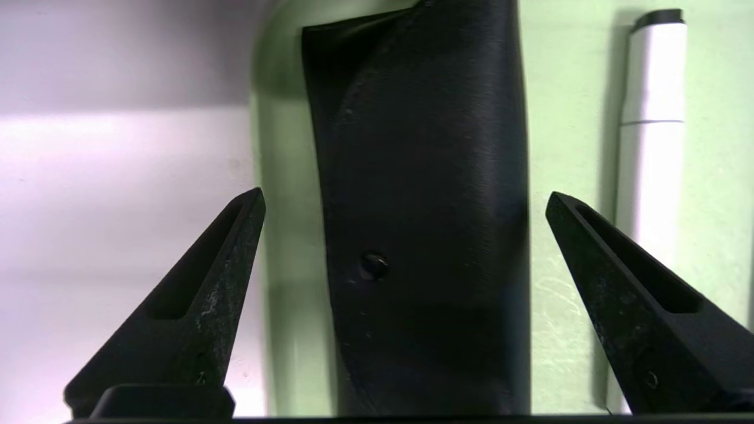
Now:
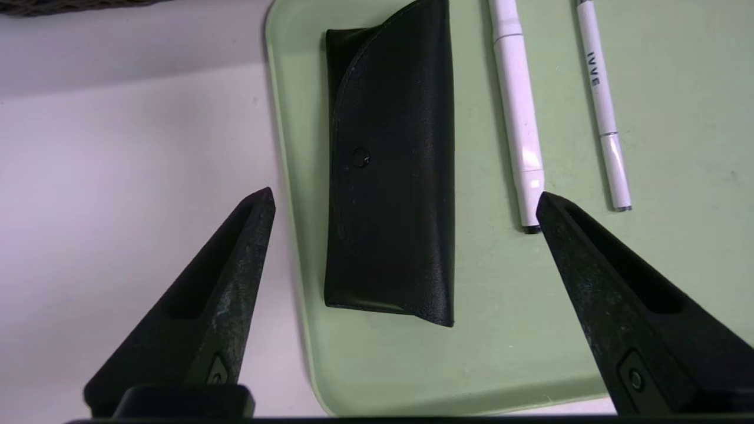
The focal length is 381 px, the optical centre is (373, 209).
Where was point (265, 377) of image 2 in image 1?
out of view
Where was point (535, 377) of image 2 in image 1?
out of view
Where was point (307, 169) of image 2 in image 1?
[302, 281]
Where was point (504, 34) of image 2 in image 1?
[646, 119]
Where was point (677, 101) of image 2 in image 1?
out of view
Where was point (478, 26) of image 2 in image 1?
[601, 86]
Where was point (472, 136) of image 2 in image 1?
[556, 263]
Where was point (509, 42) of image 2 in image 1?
[654, 132]
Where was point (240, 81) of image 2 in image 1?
[211, 133]
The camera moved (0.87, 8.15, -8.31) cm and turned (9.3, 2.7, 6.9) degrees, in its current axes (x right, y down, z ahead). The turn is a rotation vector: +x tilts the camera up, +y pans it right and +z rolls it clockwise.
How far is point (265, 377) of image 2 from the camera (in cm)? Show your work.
Match in image 1: out of view, so can't triangulate
Depth ≈ 22.4 cm
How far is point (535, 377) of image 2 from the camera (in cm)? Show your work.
Match in image 1: out of view, so can't triangulate
Depth ≈ 22.5 cm
